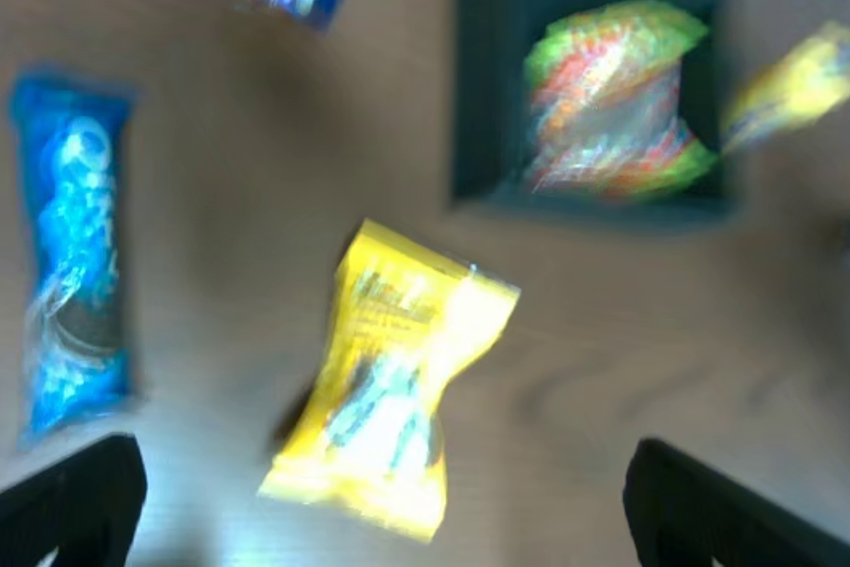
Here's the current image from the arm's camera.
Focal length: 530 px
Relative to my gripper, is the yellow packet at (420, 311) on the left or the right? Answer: Right.
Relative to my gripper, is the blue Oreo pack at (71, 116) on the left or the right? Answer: Left.
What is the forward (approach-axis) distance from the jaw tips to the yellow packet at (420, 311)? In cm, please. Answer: 21.5 cm.
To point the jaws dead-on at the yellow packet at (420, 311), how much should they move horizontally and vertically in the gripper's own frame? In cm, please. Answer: Right 2.6 cm, down 9.2 cm.
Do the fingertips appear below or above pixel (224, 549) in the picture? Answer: Above.
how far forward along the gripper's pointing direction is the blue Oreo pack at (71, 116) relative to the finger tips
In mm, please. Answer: 212 mm.
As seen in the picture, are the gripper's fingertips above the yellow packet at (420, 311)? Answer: No.
